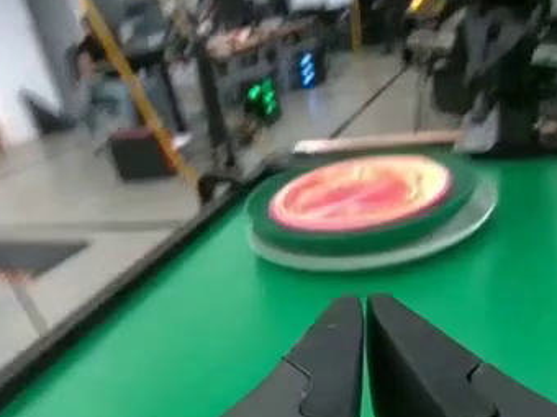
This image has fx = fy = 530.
Give an estimate of the distance between point (323, 94) and point (164, 342). Report lengths in metres. Roughly is fine. Just the number.
Answer:
5.10
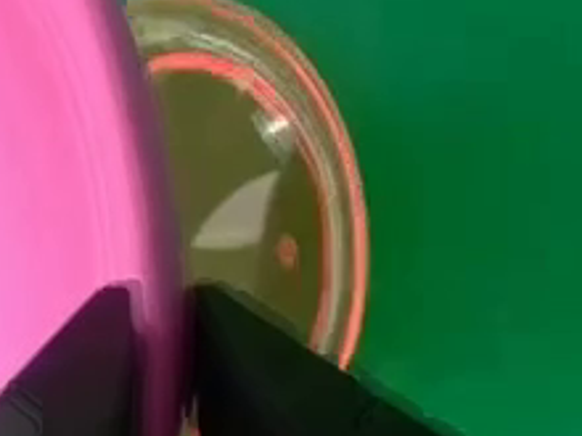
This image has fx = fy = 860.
Give an estimate of the distance between point (284, 19) and point (9, 43). Report lengths in metres. Roughly is fine. Just the number.
Answer:
0.11
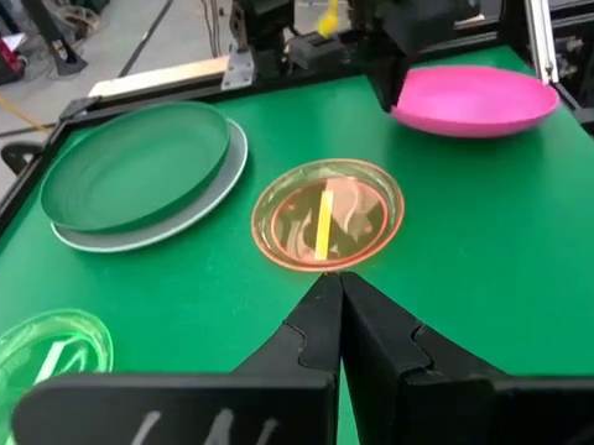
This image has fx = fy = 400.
Give an estimate of the distance between point (313, 48) and point (306, 169). Report lengths in metres. Roughly is fine. Just the number.
Answer:
0.14
